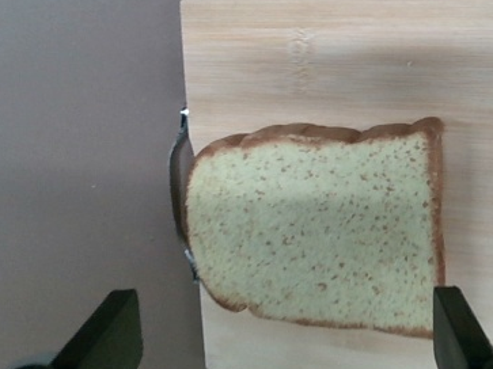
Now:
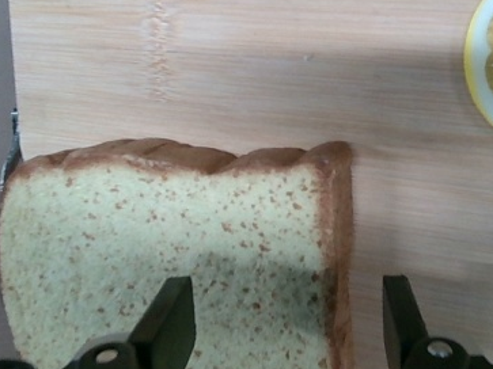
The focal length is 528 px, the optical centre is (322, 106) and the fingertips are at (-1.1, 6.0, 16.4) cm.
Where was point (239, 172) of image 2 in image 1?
[373, 140]
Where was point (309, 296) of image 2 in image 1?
[421, 217]
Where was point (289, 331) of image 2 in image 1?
[407, 242]
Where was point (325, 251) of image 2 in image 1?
[432, 187]
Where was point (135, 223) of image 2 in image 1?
[296, 180]
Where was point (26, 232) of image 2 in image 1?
[210, 194]
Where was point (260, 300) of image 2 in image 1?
[387, 223]
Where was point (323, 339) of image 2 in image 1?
[431, 244]
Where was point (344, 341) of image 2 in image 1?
[442, 246]
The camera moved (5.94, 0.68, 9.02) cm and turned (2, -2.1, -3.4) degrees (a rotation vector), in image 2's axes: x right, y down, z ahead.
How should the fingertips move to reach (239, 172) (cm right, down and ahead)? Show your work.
In image 1: (373, 140)
Lens distortion: small
With the camera's turn undone = (373, 140) rotated by (-2, 2.1, 3.4) degrees = (390, 162)
Parallax in x = 390 - 239 = 151 px
Pixels from centre = 390 - 322 = 68 px
Depth = (focal length * move right - pixels from centre * move ahead) / parallax = (528 * 5.94 - 68 * 9.02) / 151 = (3136.32 - 613.36) / 151 = 2522.96 / 151 = 16.7 cm
Right of the camera = (x - centre x) * depth / focal length = (239 - 322) * 16.7 / 528 = -2.6 cm
Down from the camera = (y - centre y) * depth / focal length = (172 - 106) * 16.7 / 528 = 2.1 cm
Offset = (right, down, depth) - fingertips = (-2.6, 2.1, 16.7) - (-1.1, 6.0, 16.4) = (-1.5, -3.9, 0.3) cm
Between the fingers? no
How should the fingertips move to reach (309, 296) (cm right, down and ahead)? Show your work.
In image 1: (421, 217)
Lens distortion: small
With the camera's turn undone = (421, 217) rotated by (-2, 2.1, 3.4) degrees = (435, 244)
Parallax in x = 435 - 309 = 126 px
Pixels from centre = 435 - 322 = 113 px
Depth = (focal length * move right - pixels from centre * move ahead) / parallax = (528 * 5.94 - 113 * 9.02) / 126 = (3136.32 - 1019.26) / 126 = 2117.06 / 126 = 16.8 cm
Right of the camera = (x - centre x) * depth / focal length = (309 - 322) * 16.8 / 528 = -0.4 cm
Down from the camera = (y - centre y) * depth / focal length = (296 - 106) * 16.8 / 528 = 6.0 cm
Offset = (right, down, depth) - fingertips = (-0.4, 6.0, 16.8) - (-1.1, 6.0, 16.4) = (0.7, 0.0, 0.4) cm
Between the fingers? yes
